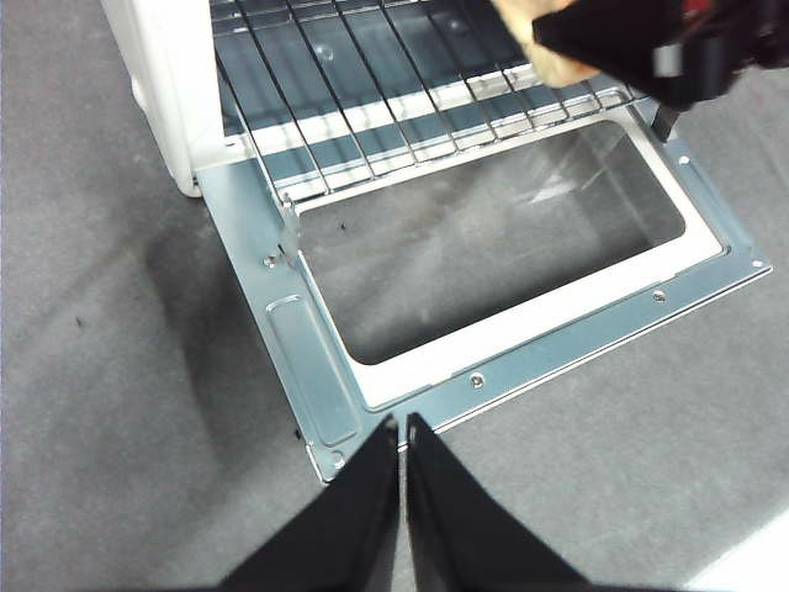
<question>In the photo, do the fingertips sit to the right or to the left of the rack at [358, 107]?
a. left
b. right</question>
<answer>b.</answer>
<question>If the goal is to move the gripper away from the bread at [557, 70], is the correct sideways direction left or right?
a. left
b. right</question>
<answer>a.</answer>
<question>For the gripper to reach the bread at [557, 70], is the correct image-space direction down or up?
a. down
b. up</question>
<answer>b.</answer>
